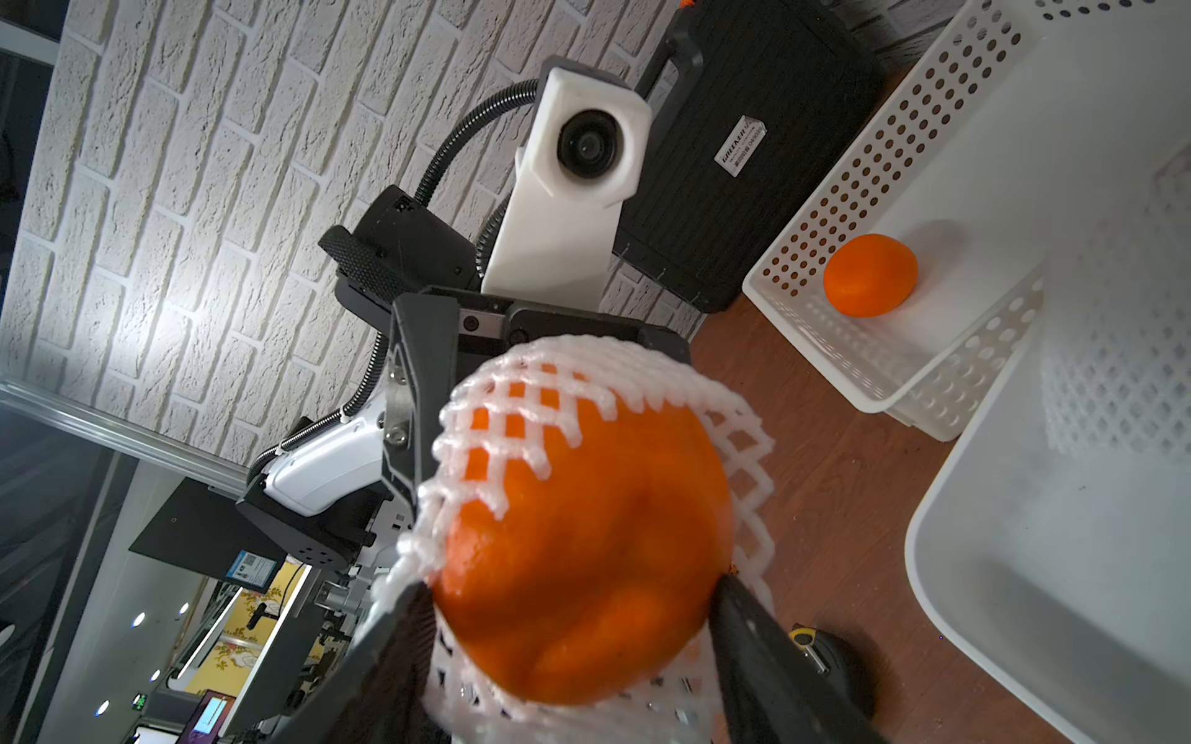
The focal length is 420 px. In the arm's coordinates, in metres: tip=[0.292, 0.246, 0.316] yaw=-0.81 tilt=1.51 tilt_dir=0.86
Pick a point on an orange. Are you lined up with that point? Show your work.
Orange: pixel (870, 274)
Where the gripper would land if lowered vertically: below the picture
Gap right in the picture ≈ 0.096 m
Gap up in the picture ≈ 0.316 m
Picture right, in the arm's axes = (cos(yaw), sin(yaw)) = (cos(-0.81), sin(-0.81)) = (0.689, -0.724)
Picture up, in the arm's axes = (-sin(yaw), cos(yaw)) = (0.724, 0.689)
Move = gap right × picture right + gap up × picture up = 0.096 × (0.689, -0.724) + 0.316 × (0.724, 0.689) = (0.295, 0.148) m
Goal = tip + move = (0.292, 0.246) + (0.295, 0.148) = (0.587, 0.394) m
Distance to move = √(0.295² + 0.148²) = 0.330 m
Lined up (within 0.02 m)? 0.330 ≥ 0.02, so no
